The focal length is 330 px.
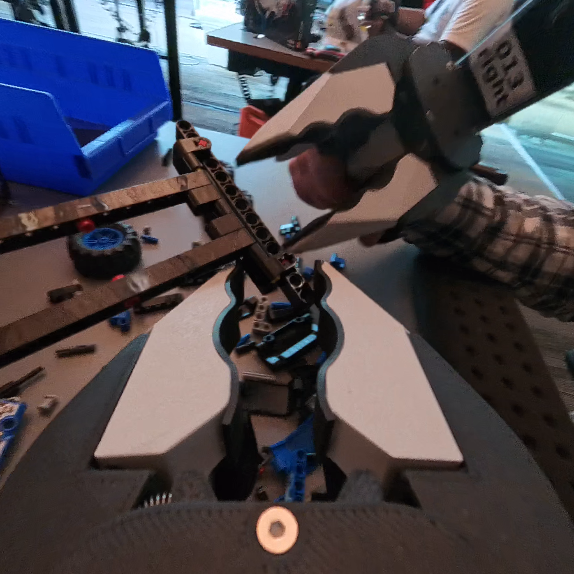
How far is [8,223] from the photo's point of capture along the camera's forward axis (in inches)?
3.95

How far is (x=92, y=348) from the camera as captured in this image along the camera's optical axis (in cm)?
22.5

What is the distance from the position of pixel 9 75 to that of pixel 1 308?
417mm

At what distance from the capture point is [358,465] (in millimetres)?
66

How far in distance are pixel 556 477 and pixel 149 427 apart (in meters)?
0.243

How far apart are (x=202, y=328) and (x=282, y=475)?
5.48 inches

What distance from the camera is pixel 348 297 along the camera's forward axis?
0.357ft

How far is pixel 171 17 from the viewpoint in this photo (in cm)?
116.8

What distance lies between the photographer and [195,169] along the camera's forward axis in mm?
141

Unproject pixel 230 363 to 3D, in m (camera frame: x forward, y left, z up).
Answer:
(0.083, 0.015, -0.020)

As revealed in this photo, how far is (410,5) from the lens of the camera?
167.5 centimetres

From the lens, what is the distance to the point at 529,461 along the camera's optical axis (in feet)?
0.202

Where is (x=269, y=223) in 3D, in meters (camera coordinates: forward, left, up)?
(0.379, 0.022, 0.070)

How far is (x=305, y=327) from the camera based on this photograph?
0.269m

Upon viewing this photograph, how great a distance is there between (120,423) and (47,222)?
0.076 metres

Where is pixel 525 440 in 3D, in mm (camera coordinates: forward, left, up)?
(209, -150, -98)

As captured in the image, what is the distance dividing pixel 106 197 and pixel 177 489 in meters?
0.101

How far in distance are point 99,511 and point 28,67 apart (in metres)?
0.612
